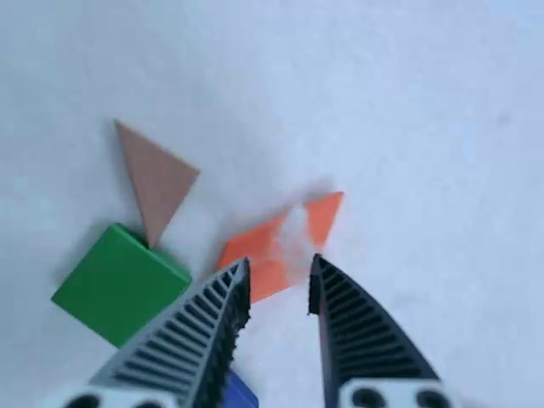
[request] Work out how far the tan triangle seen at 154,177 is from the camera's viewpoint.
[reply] 13.5 cm
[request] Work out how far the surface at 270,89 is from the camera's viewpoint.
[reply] 14.8 cm
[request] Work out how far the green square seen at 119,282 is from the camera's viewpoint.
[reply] 13.5 cm
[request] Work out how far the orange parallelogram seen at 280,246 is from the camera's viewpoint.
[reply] 14.1 cm
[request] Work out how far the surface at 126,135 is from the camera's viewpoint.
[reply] 13.4 cm
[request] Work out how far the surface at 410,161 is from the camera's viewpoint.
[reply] 15.5 cm
